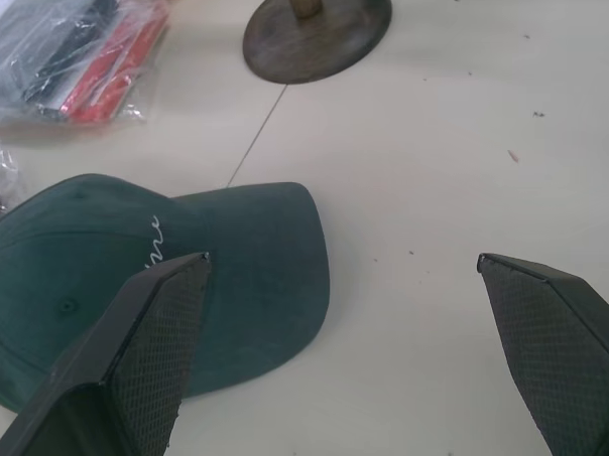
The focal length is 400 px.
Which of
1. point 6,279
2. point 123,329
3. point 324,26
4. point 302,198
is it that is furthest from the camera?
point 324,26

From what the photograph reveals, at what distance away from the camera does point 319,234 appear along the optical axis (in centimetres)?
27.1

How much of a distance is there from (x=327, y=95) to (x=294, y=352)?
0.724ft

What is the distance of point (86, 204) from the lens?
24.1cm

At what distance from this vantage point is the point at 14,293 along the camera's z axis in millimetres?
212

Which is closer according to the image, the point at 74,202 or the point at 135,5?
the point at 74,202

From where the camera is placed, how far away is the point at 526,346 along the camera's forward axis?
3.20 inches

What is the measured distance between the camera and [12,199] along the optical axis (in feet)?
1.353

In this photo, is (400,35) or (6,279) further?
(400,35)

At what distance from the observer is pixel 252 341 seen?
0.247m

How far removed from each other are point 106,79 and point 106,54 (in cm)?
2.8

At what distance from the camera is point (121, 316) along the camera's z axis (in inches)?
2.62

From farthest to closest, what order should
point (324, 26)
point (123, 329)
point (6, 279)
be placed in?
point (324, 26) → point (6, 279) → point (123, 329)

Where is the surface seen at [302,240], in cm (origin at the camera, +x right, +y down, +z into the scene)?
(-0.1, 0.8, 26.8)

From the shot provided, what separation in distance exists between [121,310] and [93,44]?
0.455 m

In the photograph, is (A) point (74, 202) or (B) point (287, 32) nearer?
(A) point (74, 202)

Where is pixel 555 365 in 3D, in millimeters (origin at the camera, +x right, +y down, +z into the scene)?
(46, 26, 72)

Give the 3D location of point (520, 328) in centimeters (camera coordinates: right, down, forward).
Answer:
(4.6, 2.1, 8.3)

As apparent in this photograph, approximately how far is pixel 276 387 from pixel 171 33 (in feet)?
1.402

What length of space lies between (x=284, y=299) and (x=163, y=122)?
0.253 m

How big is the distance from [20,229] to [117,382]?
21.3cm

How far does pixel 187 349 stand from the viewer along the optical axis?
0.086 meters

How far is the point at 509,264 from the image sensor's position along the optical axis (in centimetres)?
8.8
